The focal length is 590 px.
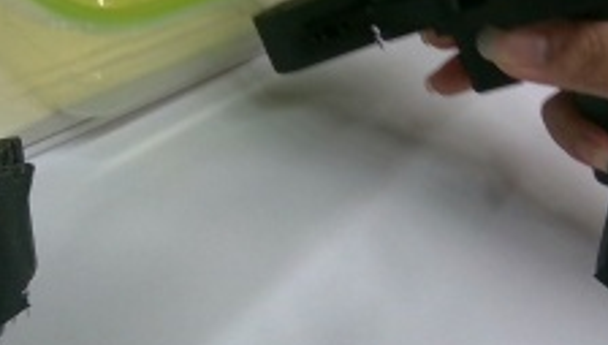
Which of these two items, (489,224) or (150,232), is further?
(489,224)

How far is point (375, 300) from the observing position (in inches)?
7.88

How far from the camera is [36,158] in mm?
191

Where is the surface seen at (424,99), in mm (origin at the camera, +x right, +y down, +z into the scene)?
(60, -37, 297)

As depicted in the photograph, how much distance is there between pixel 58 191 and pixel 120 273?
0.036 metres

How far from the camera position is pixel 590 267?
0.250m

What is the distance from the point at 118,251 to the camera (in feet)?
0.585

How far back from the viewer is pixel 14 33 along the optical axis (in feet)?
0.675

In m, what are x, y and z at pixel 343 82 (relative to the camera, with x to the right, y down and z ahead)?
(0.018, -0.043, 0.282)

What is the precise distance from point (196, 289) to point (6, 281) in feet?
0.340

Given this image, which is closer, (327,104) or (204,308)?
(204,308)

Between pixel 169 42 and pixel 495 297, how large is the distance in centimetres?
15.7

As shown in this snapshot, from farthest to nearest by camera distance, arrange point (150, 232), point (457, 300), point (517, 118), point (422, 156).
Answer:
point (517, 118)
point (422, 156)
point (457, 300)
point (150, 232)

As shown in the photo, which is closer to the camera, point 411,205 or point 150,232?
point 150,232

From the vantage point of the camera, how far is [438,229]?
0.234 metres

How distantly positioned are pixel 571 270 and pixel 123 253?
17.5 cm

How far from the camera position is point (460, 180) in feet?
0.855

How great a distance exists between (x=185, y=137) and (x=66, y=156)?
0.045 metres

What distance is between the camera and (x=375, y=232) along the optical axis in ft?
0.728

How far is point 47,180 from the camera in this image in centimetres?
18.6

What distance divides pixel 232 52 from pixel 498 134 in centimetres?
13.7

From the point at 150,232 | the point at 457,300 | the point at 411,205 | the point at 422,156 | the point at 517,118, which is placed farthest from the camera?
the point at 517,118

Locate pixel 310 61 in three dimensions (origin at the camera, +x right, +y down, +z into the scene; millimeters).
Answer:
(2, -40, 211)
